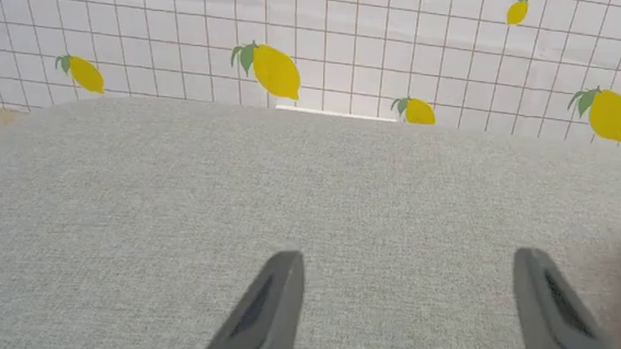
distance from the surface at 231,100 to the surface at 156,260 is roughly 0.75 m
Out of the surface at 16,330 and the surface at 59,59, the one further from the camera is the surface at 59,59.
The depth at the surface at 426,207 is 0.31 m.
Of the surface at 347,55 and the surface at 41,314, the camera is farther from the surface at 347,55.
Relative to the camera, the surface at 231,100 sits at a depth of 1.00 m.
